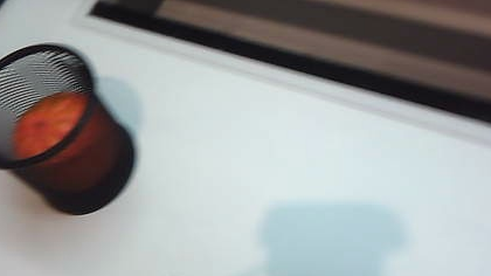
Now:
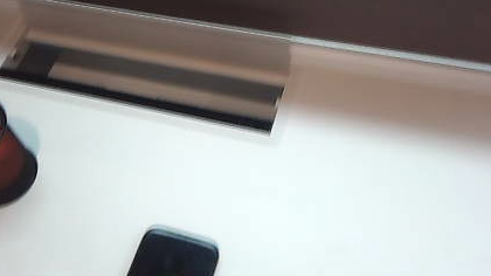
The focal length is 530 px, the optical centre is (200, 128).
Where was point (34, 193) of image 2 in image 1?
[130, 198]
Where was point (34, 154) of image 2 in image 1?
[131, 136]
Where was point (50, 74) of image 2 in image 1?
[160, 12]
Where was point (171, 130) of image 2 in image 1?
[340, 111]
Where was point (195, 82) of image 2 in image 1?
[380, 34]
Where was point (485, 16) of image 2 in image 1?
out of view
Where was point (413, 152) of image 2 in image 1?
out of view
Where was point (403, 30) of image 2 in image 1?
out of view
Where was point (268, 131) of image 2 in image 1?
out of view
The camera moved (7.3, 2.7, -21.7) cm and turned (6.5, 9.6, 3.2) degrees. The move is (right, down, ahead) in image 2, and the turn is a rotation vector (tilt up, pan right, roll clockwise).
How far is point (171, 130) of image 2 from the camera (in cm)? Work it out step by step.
Same point in image 1: (340, 111)
Lens distortion: small
Without the rotation = (340, 111) rotated by (-6.5, -9.6, -3.2) degrees = (249, 166)
Disparity in x = 249 - 171 = 78 px
Pixels from centre = 249 - 200 = 49 px
Depth = (focal length · move right - pixels from centre · move ahead) / disparity = (530 · 7.3 - 49 · (-21.7)) / 78 = (3869 - (-1063.3)) / 78 = 4932.3 / 78 = 63.2 cm
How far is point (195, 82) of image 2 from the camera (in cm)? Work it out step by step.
Same point in image 1: (380, 34)
Lens distortion: small
Without the rotation = (380, 34) rotated by (-6.5, -9.6, -3.2) degrees = (280, 91)
Disparity in x = 280 - 195 = 85 px
Pixels from centre = 280 - 200 = 80 px
Depth = (focal length · move right - pixels from centre · move ahead) / disparity = (530 · 7.3 - 80 · (-21.7)) / 85 = (3869 - (-1736)) / 85 = 5605 / 85 = 65.9 cm
